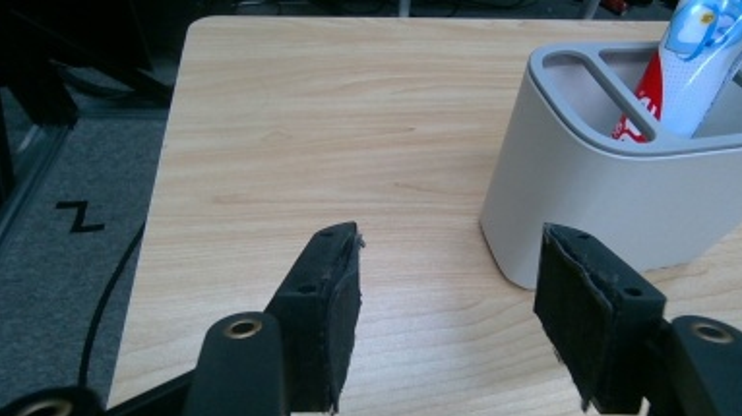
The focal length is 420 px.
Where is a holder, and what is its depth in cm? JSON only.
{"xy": [618, 184], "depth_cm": 17.0}
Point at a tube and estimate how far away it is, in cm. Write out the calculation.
Location: (700, 59)
Edges: (669, 28), (734, 70)
Size in pixels = √((734 - 669)² + (70 - 28)²) = 77 px
True size ≈ 3.5 cm
Distance from the camera = focal length × true size / size in pixels = 420 × 3.5 / 77 = 19.1 cm
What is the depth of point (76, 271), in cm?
87.5
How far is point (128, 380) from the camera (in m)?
0.19
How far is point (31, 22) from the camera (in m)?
0.96
